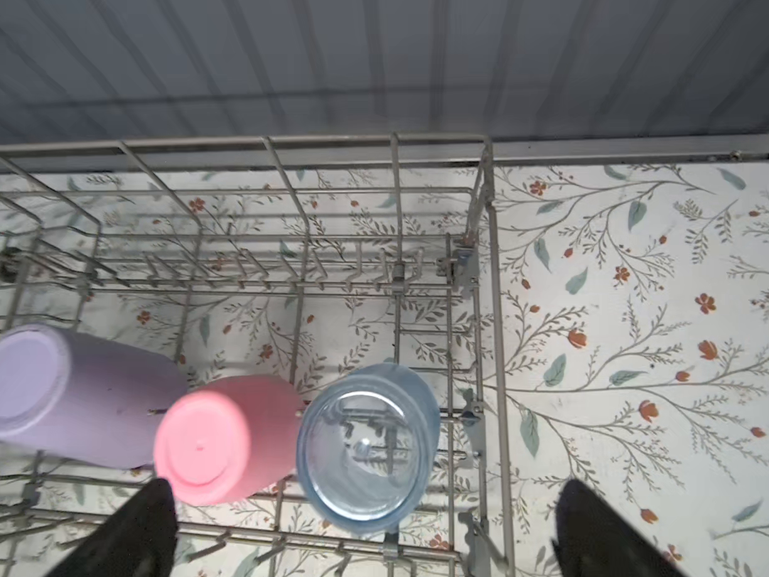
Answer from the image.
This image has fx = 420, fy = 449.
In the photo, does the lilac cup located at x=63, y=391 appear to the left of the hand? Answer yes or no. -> yes
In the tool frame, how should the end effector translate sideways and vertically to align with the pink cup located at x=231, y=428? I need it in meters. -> 0.075 to the left, 0.104 down
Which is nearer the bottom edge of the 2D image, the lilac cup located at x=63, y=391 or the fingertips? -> the fingertips
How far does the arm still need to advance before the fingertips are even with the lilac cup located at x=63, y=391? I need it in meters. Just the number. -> 0.122
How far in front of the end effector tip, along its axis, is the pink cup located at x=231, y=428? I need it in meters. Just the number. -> 0.116
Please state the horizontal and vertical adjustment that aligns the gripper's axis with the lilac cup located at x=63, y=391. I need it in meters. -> 0.168 to the left, 0.082 down
